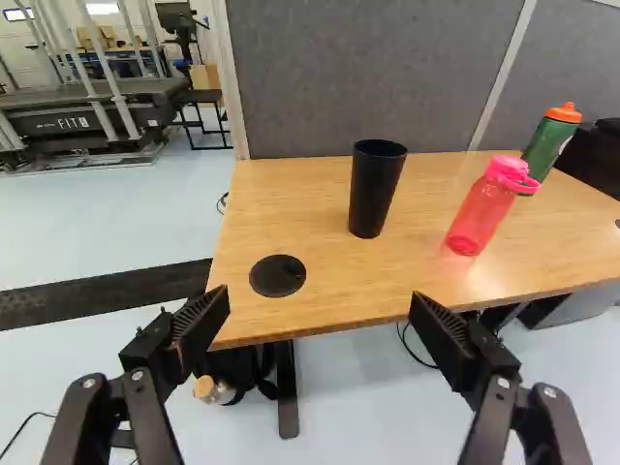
If you had to point to where the pink bottle at 485,207 is, would you point right or left of centre?
Answer:
Right
If the green bottle at 556,128 and the black cup swapped places, would the green bottle at 556,128 look bigger to the camera afterward?
Answer:
Yes
To grab the green bottle at 556,128, should the gripper move toward the left or right side of the image?
Answer:
Right
If you swept your gaze across the photo from one side edge to the other, which edge, left or right, should you start from to reach the pink bottle at 485,207 as late as possible?
Answer:
Left
If this photo were flipped top-to-bottom, would the green bottle at 556,128 appear to the right or left of the black cup?
Answer:
Right
If a depth cutoff kept only the closer of the black cup and the green bottle at 556,128, would the black cup be cut out?
Answer:
No
